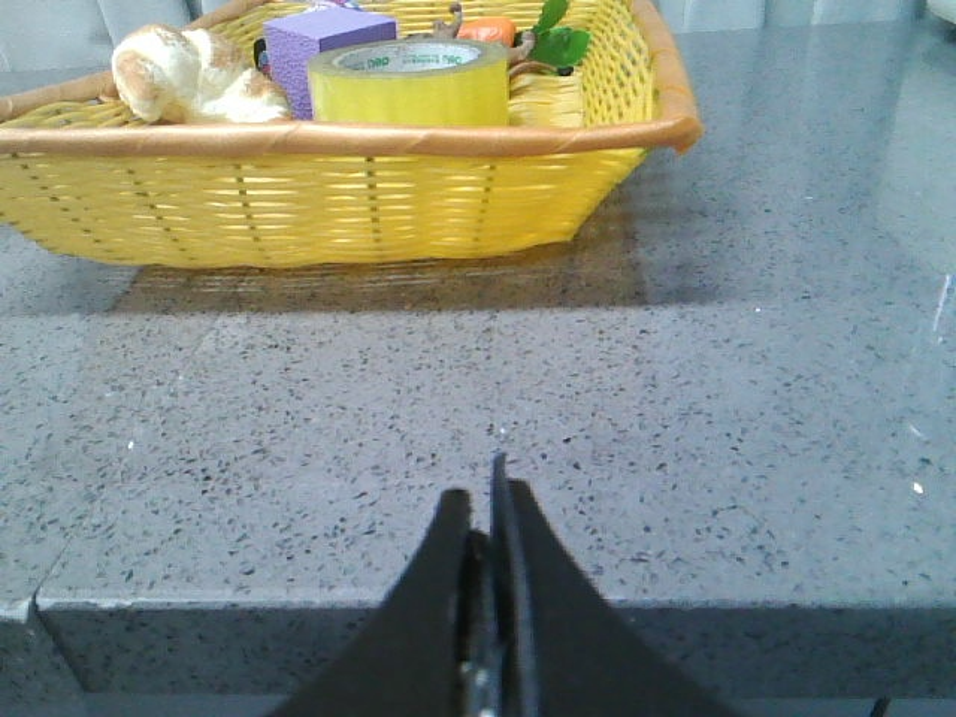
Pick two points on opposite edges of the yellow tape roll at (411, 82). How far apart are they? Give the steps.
Physical size ≈ 10.3 cm
Edge pixels: (309, 82), (507, 82)
Apparent size = 507 − 309 = 198 px
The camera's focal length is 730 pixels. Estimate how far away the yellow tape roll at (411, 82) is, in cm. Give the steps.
Depth = focal length × physical size / apparent size = 730 × 10.3 / 198 = 38.0 cm
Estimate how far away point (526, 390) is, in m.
0.242
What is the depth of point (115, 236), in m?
0.288
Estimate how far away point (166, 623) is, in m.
0.182
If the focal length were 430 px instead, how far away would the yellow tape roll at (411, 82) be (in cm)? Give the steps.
Depth = focal length × physical size / apparent size = 430 × 10.3 / 198 = 22.4 cm
